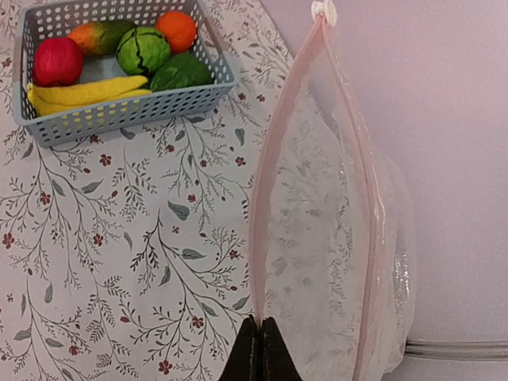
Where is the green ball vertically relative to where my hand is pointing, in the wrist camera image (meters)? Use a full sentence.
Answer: Viewed through the wrist-mounted camera, the green ball is displaced vertically from the gripper's boresight by 0.124 metres up.
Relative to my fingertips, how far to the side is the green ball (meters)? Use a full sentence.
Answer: The sideways correction needed to align the end effector with the green ball is 0.148 metres left.
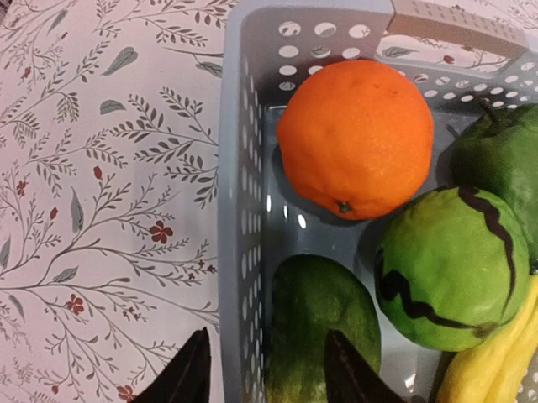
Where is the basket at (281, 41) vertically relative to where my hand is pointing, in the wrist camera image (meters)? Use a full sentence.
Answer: Viewed through the wrist-mounted camera, the basket is displaced vertically from the gripper's boresight by 0.100 metres up.
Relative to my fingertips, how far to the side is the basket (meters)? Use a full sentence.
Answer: The sideways correction needed to align the end effector with the basket is 0.006 metres right.
